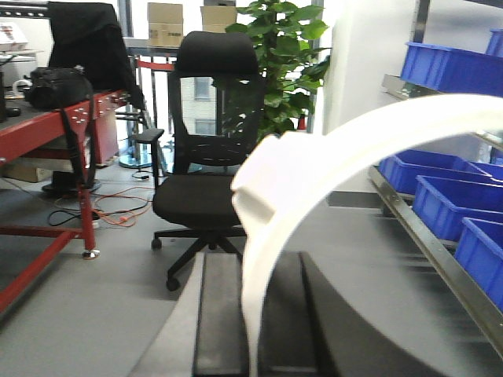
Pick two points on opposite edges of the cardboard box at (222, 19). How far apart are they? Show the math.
Real size ~ 23.3 cm
Opposite edges: (202, 19), (236, 19)
Apparent size = 236 - 202 = 34 px
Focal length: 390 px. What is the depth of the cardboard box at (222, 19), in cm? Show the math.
Depth = focal length * real size / apparent size = 390 * 23.3 / 34 = 267.3 cm
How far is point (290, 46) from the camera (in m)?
2.49
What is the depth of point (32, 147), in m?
1.46
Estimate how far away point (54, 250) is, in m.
1.80
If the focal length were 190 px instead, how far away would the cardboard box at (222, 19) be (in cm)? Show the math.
Depth = focal length * real size / apparent size = 190 * 23.3 / 34 = 130.2 cm
